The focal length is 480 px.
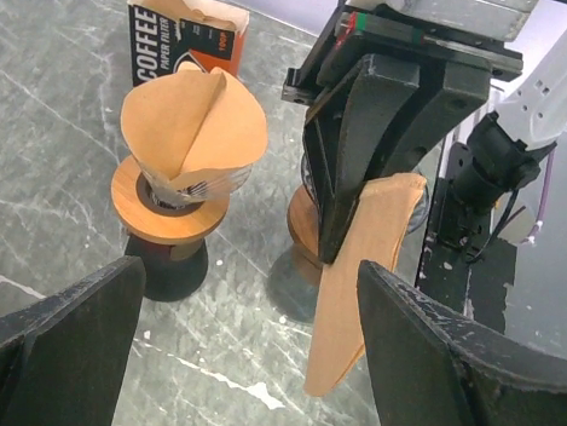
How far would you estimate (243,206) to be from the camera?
1.919ft

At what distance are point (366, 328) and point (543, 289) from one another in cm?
57.2

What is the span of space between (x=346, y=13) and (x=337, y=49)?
0.044 feet

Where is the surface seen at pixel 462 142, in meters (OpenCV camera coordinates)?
(0.281, -0.111, 0.753)

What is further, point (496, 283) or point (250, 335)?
point (496, 283)

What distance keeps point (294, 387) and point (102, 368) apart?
386 millimetres

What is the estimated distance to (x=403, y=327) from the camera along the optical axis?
0.109 m

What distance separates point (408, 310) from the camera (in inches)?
4.29

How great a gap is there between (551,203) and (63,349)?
2.512 ft

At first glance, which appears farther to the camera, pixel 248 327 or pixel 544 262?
pixel 544 262

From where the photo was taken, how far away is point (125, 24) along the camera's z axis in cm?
72.8

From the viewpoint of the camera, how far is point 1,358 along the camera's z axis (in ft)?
0.242

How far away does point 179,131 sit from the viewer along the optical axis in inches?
14.58

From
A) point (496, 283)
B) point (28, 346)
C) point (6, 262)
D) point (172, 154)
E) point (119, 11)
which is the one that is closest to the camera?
point (28, 346)

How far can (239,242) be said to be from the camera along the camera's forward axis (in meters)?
0.554

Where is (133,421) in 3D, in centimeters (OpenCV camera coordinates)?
(-13.6, 18.9, 42.3)

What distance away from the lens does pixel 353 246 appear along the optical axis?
0.773 feet

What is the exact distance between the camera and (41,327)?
3.51 inches

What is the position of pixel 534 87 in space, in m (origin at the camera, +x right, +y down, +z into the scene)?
(0.274, -0.137, 0.523)

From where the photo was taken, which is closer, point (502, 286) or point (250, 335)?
point (250, 335)

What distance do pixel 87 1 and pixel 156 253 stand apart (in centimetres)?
52.2

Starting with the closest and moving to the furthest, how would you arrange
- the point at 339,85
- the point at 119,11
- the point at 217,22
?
the point at 339,85
the point at 217,22
the point at 119,11

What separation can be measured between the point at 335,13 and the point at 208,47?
417 mm
